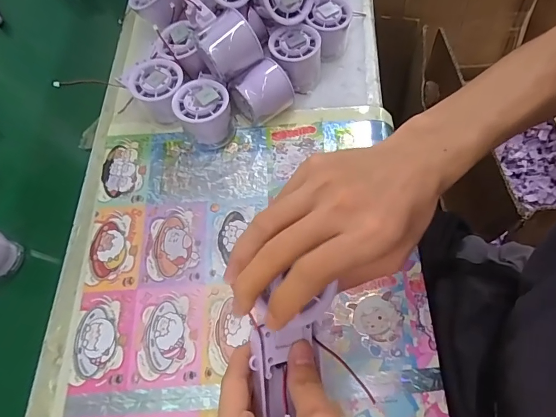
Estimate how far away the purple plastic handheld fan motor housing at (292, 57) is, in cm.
45.9
